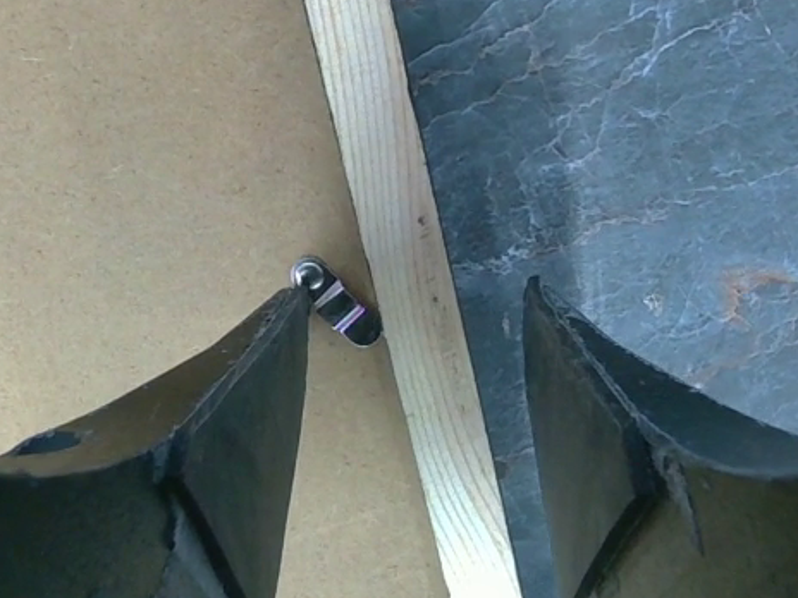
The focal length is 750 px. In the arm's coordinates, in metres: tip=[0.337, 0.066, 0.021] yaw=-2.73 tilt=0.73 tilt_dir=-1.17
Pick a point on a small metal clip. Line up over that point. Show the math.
Small metal clip: at (343, 310)
Going straight down, the gripper lands at: (414, 300)
Offset right in the picture ≈ -0.016 m
Offset up in the picture ≈ -0.003 m
Picture right, in the arm's axes = (cos(yaw), sin(yaw)) = (cos(-2.73), sin(-2.73)) = (-0.916, -0.400)
Picture up, in the arm's axes = (-sin(yaw), cos(yaw)) = (0.400, -0.916)
Move = offset right × picture right + offset up × picture up = -0.016 × (-0.916, -0.400) + (-0.003) × (0.400, -0.916) = (0.013, 0.009) m
Goal = tip + move = (0.337, 0.066) + (0.013, 0.009) = (0.350, 0.075) m
Length of the move = √(0.013² + 0.009²) = 0.016 m
Lined up already (within 0.02 m)? 0.016 < 0.02, so yes
